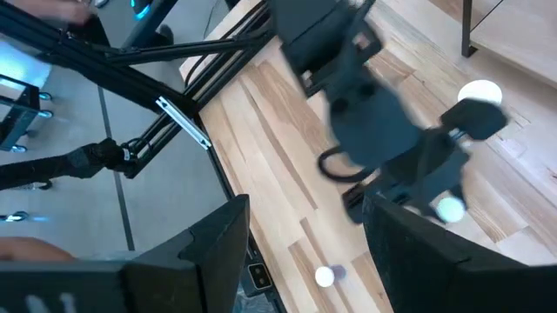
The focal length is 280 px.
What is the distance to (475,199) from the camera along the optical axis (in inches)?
14.73

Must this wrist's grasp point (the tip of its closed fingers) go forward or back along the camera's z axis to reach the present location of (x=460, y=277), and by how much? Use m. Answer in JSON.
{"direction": "back", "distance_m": 0.054}

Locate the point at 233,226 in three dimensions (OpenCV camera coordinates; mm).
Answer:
(-14, 20, 81)

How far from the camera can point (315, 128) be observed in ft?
1.73

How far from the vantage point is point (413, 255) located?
0.07 metres

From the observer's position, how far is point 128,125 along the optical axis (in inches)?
87.07

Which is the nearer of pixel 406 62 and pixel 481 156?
pixel 481 156

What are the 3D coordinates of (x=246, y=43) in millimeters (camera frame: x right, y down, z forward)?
(-76, -250, 619)

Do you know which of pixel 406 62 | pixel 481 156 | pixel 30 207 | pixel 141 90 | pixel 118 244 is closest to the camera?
pixel 481 156

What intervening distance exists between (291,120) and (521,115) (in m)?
0.35

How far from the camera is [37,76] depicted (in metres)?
3.20

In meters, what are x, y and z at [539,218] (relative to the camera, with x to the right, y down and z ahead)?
(0.310, 0.073, 0.337)

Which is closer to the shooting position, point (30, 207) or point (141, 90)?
point (141, 90)

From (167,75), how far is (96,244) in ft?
6.07

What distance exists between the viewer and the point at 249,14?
26.38 inches

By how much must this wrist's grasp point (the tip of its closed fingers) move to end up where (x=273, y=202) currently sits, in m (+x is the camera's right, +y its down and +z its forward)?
(-0.025, 0.065, 0.427)

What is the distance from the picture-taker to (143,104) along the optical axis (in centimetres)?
63.8

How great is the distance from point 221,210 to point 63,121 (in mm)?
3607

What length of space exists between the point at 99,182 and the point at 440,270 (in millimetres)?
2663

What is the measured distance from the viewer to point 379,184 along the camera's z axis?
29.8 centimetres

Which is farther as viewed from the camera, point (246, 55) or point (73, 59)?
point (246, 55)

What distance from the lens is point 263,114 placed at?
600 millimetres

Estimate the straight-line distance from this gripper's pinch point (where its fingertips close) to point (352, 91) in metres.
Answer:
0.13

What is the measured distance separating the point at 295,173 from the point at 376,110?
325 mm

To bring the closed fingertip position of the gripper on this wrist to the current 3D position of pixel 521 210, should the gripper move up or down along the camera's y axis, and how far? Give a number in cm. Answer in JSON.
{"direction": "down", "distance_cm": 4.7}

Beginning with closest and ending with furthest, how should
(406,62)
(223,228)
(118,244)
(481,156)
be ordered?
(223,228)
(481,156)
(406,62)
(118,244)

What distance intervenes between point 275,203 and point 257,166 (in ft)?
0.29
